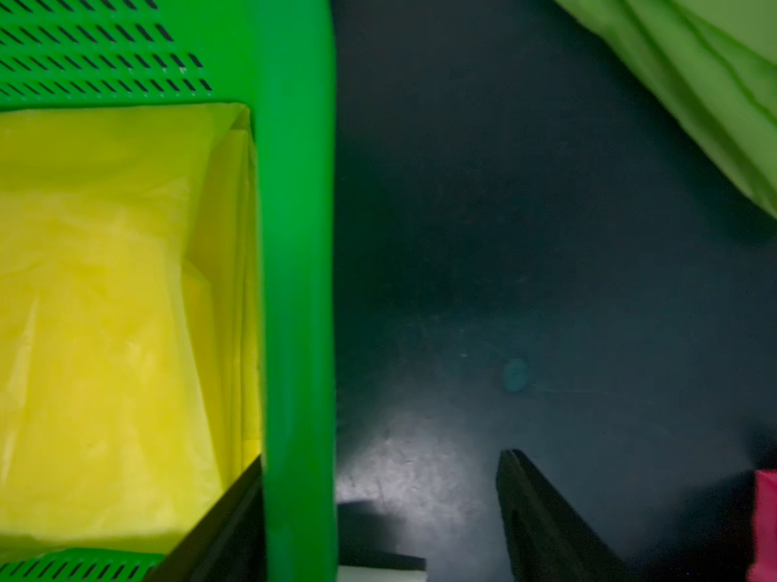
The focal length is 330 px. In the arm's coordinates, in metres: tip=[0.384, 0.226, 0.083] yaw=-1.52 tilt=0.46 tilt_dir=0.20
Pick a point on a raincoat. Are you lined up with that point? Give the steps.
Raincoat: at (53, 305)
Spot straight below the gripper: (389, 394)
Offset right in the picture ≈ -0.136 m
Offset up in the picture ≈ 0.044 m
Picture right, in the arm's axes = (cos(yaw), sin(yaw)) = (cos(-1.52), sin(-1.52)) = (0.051, -0.999)
Picture up, in the arm's axes = (-sin(yaw), cos(yaw)) = (0.999, 0.051)
Move = offset right × picture right + offset up × picture up = -0.136 × (0.051, -0.999) + 0.044 × (0.999, 0.051) = (0.037, 0.138) m
Goal = tip + move = (0.384, 0.226) + (0.037, 0.138) = (0.421, 0.364) m
Distance to move = √(0.037² + 0.138²) = 0.143 m
Lined up (within 0.02 m)? 0.143 ≥ 0.02, so no
